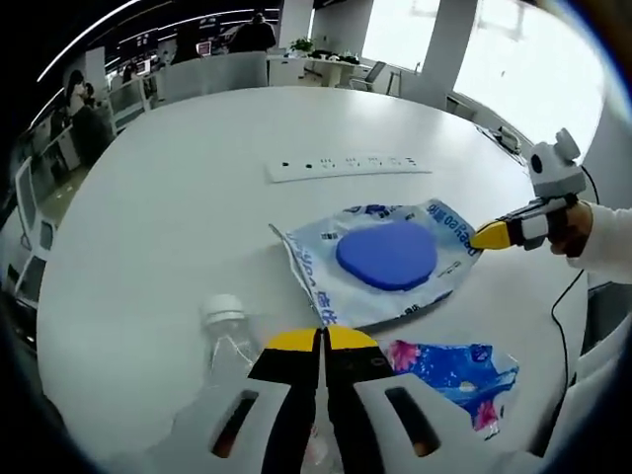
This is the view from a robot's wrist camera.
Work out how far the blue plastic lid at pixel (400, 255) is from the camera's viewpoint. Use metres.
0.189 m.
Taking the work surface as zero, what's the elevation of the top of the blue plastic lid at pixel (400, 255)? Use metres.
0.015 m.
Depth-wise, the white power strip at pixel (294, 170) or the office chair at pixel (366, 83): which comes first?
The white power strip.
